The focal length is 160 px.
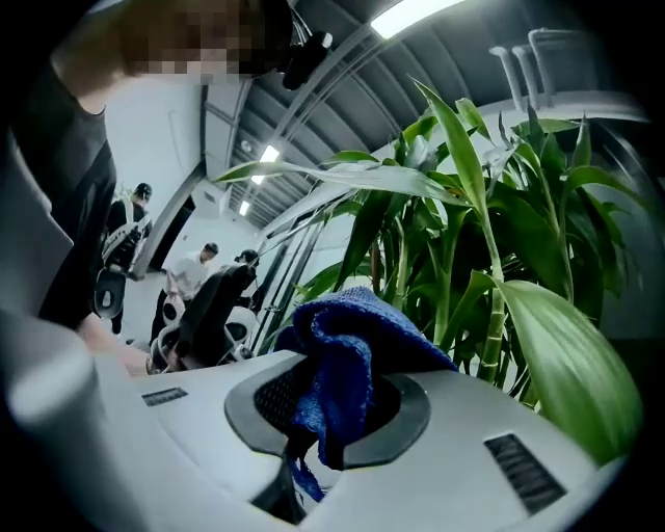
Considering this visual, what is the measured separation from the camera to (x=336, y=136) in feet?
5.950

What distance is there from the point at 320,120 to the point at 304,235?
1.585m

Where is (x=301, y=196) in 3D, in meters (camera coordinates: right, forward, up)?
(-0.715, 3.389, 1.558)

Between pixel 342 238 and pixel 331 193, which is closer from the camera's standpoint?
pixel 342 238

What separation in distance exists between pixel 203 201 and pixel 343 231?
4.985 m

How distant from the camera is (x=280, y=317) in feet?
5.309

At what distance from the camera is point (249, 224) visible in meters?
4.656

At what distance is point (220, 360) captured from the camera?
108mm

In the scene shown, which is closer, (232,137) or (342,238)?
(342,238)

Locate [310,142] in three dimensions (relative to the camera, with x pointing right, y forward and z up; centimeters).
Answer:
(-34.8, 201.9, 185.3)

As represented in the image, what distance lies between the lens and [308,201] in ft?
9.545

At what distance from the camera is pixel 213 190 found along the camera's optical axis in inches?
139.90

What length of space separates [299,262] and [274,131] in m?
2.116

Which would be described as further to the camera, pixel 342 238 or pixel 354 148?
pixel 354 148

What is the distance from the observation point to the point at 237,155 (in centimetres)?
259.3

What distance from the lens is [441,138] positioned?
3.222 ft

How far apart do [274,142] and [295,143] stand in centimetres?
39.7

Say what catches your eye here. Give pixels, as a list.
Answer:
- broad pale-green leaf (566, 364)
